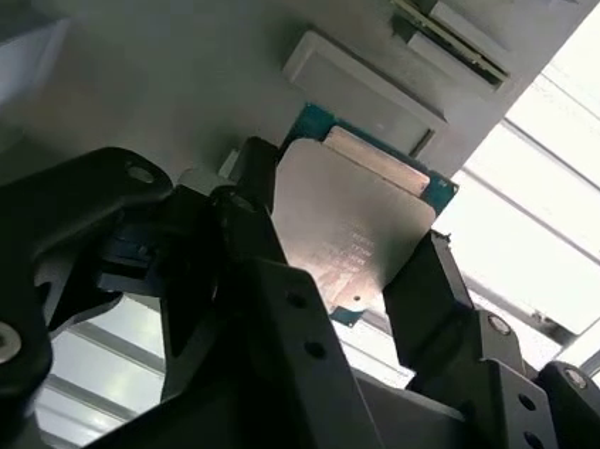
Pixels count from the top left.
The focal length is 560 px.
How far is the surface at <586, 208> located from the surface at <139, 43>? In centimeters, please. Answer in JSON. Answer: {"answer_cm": 18.0}
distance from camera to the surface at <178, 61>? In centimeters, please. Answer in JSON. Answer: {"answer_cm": 19.2}
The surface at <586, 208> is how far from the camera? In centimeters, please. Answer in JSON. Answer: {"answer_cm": 22.2}
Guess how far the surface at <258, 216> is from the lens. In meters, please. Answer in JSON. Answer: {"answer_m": 0.111}
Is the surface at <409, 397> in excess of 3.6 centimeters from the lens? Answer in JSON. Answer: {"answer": true}
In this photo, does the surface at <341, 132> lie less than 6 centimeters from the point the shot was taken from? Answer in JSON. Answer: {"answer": false}
